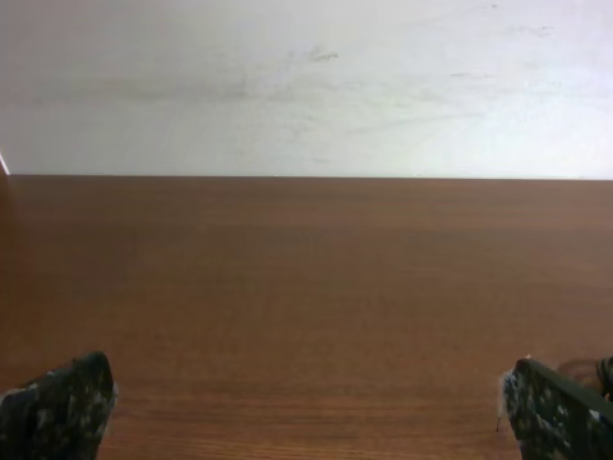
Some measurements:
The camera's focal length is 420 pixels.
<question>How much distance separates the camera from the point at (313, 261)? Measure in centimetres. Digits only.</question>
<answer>43.2</answer>
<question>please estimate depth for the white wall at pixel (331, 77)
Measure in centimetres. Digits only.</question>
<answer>55.3</answer>
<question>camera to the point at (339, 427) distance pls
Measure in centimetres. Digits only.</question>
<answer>26.7</answer>
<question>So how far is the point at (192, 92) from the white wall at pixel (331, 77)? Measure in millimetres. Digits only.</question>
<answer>195</answer>
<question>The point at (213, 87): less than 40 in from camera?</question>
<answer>Yes</answer>
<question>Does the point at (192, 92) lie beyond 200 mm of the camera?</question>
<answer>Yes</answer>
